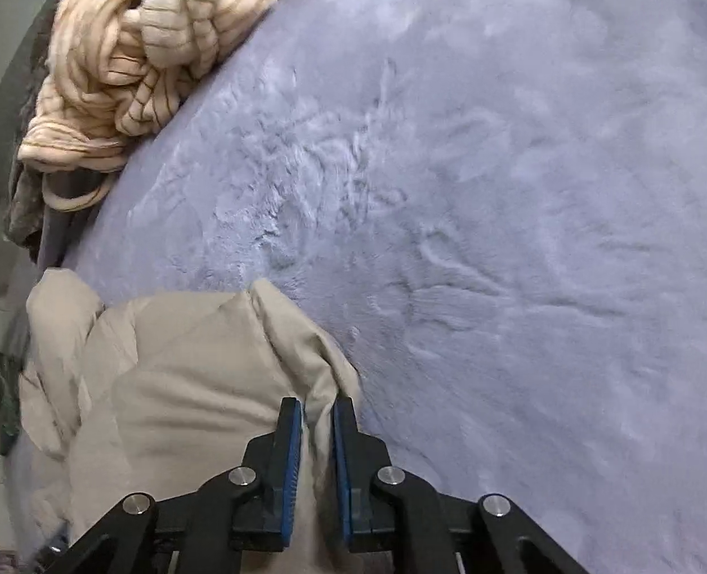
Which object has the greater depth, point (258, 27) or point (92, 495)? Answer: point (258, 27)
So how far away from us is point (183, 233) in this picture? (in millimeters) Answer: 194mm
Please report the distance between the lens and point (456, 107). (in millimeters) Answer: 116mm
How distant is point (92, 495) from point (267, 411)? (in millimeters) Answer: 124mm
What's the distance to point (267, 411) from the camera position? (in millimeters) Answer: 118mm
